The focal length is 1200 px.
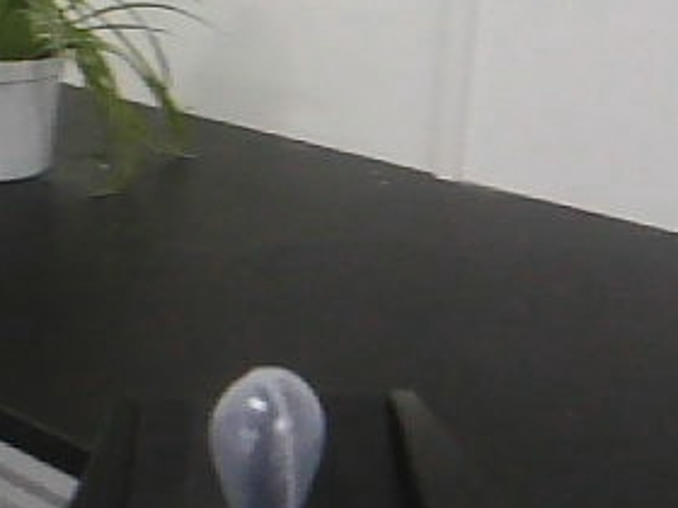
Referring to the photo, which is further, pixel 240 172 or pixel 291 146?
pixel 291 146

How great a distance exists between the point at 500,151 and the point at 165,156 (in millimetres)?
369

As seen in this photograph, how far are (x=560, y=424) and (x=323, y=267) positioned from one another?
300 millimetres

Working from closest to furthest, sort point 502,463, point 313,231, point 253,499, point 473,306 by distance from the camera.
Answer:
1. point 253,499
2. point 502,463
3. point 473,306
4. point 313,231

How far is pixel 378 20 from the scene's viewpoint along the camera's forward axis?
1.351 m

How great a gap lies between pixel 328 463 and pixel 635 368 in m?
0.816

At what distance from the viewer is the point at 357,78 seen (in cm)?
138.6

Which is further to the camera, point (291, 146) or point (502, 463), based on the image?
point (291, 146)

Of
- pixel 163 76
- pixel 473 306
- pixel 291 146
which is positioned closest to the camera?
pixel 473 306

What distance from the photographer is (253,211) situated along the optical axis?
3.805ft

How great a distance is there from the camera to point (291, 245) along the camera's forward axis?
108.0 cm

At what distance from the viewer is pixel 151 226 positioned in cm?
109.7

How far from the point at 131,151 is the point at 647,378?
0.609 m

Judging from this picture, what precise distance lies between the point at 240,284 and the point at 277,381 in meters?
0.868

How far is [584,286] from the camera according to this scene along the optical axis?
3.418 ft

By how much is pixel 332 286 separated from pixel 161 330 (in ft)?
0.561

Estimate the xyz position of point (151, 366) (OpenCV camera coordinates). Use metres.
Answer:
(-0.130, 0.078, 0.825)

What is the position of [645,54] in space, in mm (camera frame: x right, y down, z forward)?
(300, -198, 1190)

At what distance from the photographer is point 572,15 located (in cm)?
121.9

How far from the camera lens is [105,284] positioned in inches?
37.66

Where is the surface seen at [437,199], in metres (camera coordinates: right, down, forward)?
(0.102, -0.057, 1.252)

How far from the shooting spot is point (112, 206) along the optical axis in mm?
1140

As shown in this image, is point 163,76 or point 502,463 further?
point 163,76
